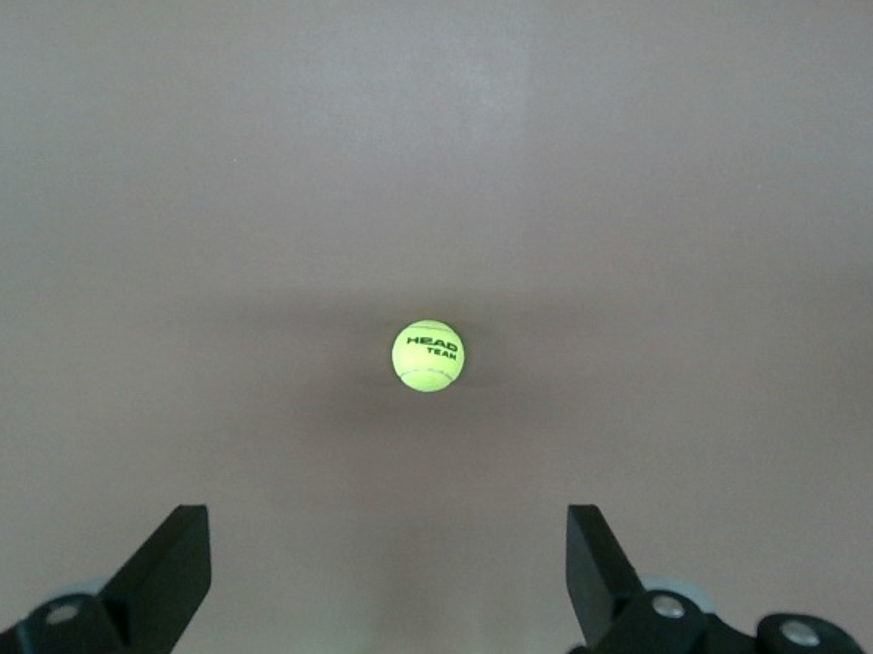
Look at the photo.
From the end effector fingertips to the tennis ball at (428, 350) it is 38 centimeters.
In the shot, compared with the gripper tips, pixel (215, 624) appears lower.
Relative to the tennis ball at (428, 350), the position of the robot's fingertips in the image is lower.
